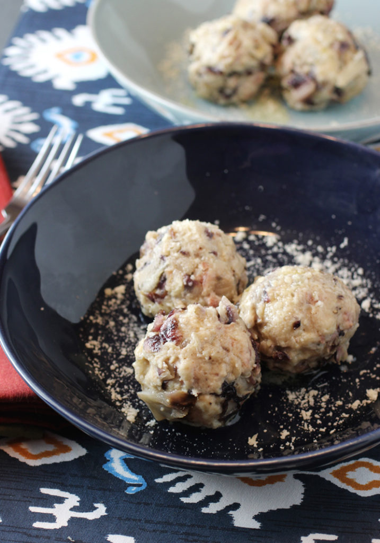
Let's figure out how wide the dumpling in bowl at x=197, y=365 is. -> 5.5 cm.
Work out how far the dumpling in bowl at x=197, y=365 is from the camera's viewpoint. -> 35.0 cm.
